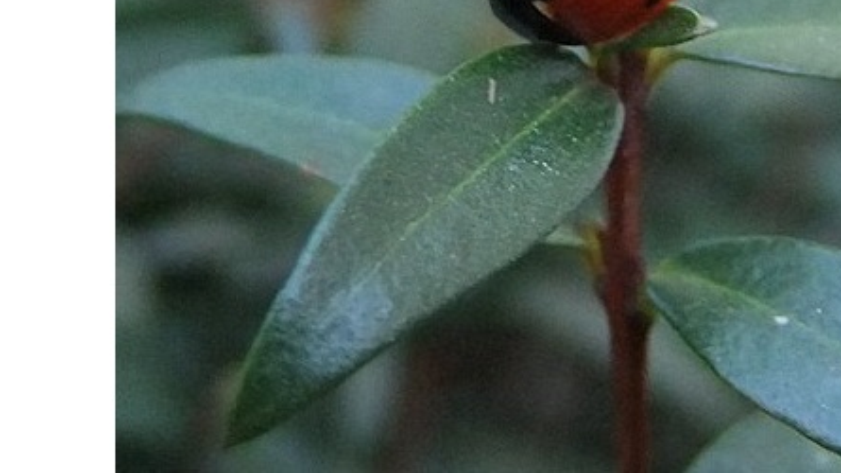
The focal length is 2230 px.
Q1. Tell me the distance from the viewpoint to the green leaf seen at (x=431, y=220). Reply in plain English.
A1. The distance from the camera to the green leaf seen at (x=431, y=220) is 4.6 centimeters.

